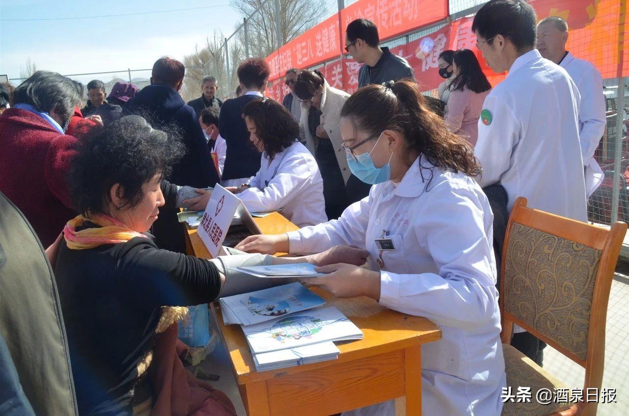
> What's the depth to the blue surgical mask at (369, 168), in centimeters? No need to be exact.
Close to 152cm.
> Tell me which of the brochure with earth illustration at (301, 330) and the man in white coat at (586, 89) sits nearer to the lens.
The brochure with earth illustration, I think.
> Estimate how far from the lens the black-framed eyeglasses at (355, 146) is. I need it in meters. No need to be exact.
1.53m, roughly.
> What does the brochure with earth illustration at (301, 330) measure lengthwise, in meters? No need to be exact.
I'd guess 0.22m.
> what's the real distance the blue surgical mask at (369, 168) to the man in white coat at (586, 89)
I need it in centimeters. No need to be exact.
Straight line: 146cm.
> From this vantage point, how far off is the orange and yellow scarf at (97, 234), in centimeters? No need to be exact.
Maybe 125cm.
